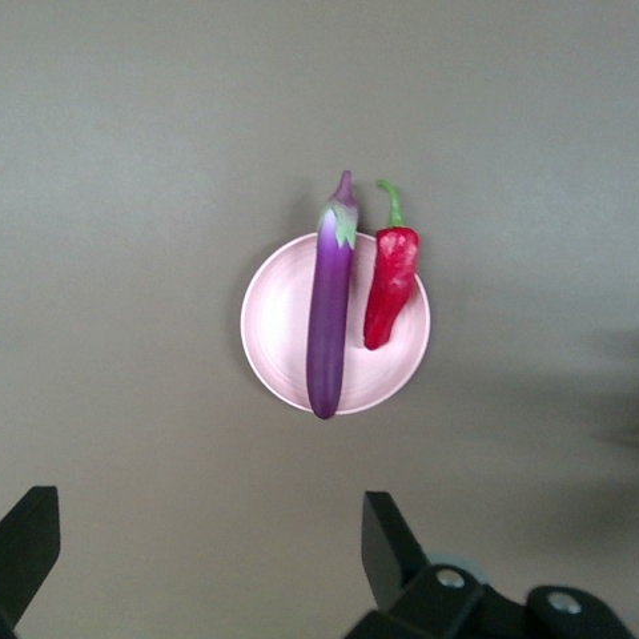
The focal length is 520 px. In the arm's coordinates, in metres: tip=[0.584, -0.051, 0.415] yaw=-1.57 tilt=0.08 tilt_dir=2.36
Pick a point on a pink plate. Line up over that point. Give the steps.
Pink plate: pixel (273, 320)
Where the gripper would land: (255, 328)
Gap right in the image ≈ 0.019 m
Gap up in the image ≈ 0.009 m
Image right, in the arm's axes = (cos(yaw), sin(yaw)) = (cos(-1.57), sin(-1.57)) = (0.001, -1.000)
Image up, in the arm's axes = (-sin(yaw), cos(yaw)) = (1.000, 0.001)
Move = gap right × image right + gap up × image up = 0.019 × (0.001, -1.000) + 0.009 × (1.000, 0.001) = (0.009, -0.019) m
New position = tip + move = (0.584, -0.051) + (0.009, -0.019) = (0.593, -0.070) m
Distance to move = √(0.009² + (-0.019)²) = 0.021 m
Lined up before the move (within 0.02 m)? 0.021 ≥ 0.02, so no
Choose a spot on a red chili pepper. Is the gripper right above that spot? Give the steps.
Red chili pepper: pixel (397, 242)
Where the gripper would land: (255, 328)
Gap right in the image ≈ 0.139 m
Gap up in the image ≈ 0.089 m
Image right, in the arm's axes = (cos(yaw), sin(yaw)) = (cos(-1.57), sin(-1.57)) = (0.001, -1.000)
Image up, in the arm's axes = (-sin(yaw), cos(yaw)) = (1.000, 0.001)
Move = gap right × image right + gap up × image up = 0.139 × (0.001, -1.000) + 0.089 × (1.000, 0.001) = (0.089, -0.139) m
New position = tip + move = (0.584, -0.051) + (0.089, -0.139) = (0.673, -0.190) m
Distance to move = √(0.089² + (-0.139)²) = 0.165 m
Lined up (within 0.02 m)? 0.165 ≥ 0.02, so no
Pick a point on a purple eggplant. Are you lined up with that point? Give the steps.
Purple eggplant: pixel (338, 220)
Where the gripper would land: (255, 328)
Gap right in the image ≈ 0.082 m
Gap up in the image ≈ 0.111 m
Image right, in the arm's axes = (cos(yaw), sin(yaw)) = (cos(-1.57), sin(-1.57)) = (0.001, -1.000)
Image up, in the arm's axes = (-sin(yaw), cos(yaw)) = (1.000, 0.001)
Move = gap right × image right + gap up × image up = 0.082 × (0.001, -1.000) + 0.111 × (1.000, 0.001) = (0.111, -0.082) m
New position = tip + move = (0.584, -0.051) + (0.111, -0.082) = (0.695, -0.133) m
Distance to move = √(0.111² + (-0.082)²) = 0.138 m
Lined up (within 0.02 m)? 0.138 ≥ 0.02, so no
